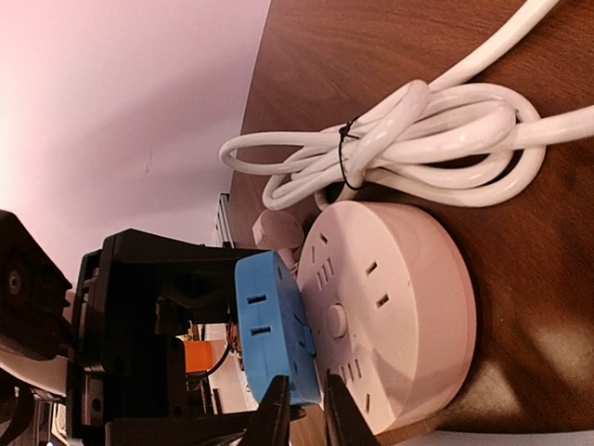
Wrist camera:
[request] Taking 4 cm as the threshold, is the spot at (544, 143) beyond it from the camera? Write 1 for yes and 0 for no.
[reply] 1
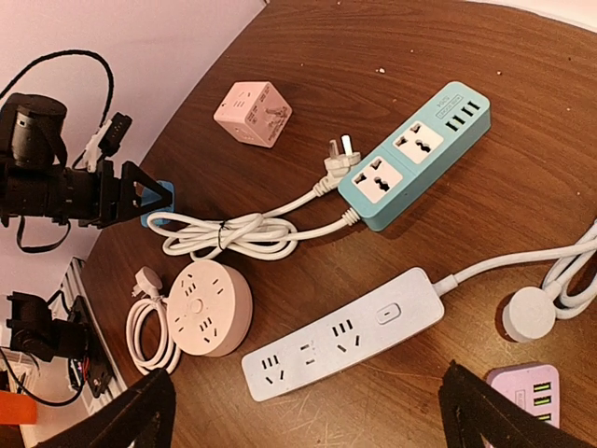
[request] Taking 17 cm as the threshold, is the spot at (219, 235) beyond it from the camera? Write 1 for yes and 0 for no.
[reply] 1
